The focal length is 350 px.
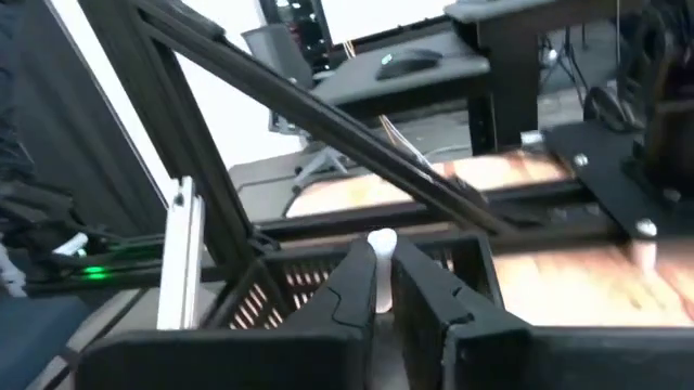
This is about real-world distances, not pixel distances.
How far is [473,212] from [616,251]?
0.10m

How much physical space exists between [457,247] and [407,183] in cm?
6.2

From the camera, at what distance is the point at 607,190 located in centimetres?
25.9

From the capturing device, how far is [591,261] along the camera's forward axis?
0.24 meters

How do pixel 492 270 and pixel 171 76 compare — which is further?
pixel 171 76

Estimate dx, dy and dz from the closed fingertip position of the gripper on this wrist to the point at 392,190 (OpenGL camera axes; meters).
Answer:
(0.033, 0.024, -0.289)

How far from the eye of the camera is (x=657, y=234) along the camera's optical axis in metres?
0.21

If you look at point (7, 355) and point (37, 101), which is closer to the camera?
point (7, 355)

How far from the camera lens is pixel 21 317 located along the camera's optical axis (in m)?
0.94

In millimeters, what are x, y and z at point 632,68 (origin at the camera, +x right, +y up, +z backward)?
(183, 83, -228)

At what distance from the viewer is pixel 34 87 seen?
164.9 centimetres

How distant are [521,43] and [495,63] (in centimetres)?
4.8

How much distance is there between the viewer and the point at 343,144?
0.25 metres

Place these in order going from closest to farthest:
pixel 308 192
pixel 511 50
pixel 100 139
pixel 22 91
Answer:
1. pixel 308 192
2. pixel 511 50
3. pixel 22 91
4. pixel 100 139

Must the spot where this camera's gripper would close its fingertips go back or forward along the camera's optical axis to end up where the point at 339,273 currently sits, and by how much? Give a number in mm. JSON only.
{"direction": "back", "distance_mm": 30}

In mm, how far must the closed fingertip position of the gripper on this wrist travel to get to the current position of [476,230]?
172

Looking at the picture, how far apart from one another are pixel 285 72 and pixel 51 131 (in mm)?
1338

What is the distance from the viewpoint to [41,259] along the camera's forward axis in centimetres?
37.6

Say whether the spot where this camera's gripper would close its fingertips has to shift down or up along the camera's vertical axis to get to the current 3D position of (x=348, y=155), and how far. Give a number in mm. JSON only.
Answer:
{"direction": "up", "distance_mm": 47}

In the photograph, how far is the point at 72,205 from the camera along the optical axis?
1.267ft

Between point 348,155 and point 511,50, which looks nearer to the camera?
point 348,155

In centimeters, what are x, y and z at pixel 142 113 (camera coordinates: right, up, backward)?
(-15.5, 6.0, -25.6)

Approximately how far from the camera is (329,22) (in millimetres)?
2665

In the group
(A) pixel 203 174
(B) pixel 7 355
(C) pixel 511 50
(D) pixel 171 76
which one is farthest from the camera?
(B) pixel 7 355

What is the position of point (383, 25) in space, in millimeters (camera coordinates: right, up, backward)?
(229, 1304, -2691)

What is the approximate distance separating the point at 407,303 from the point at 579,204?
0.24 meters

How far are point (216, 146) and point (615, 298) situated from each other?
29.6 centimetres
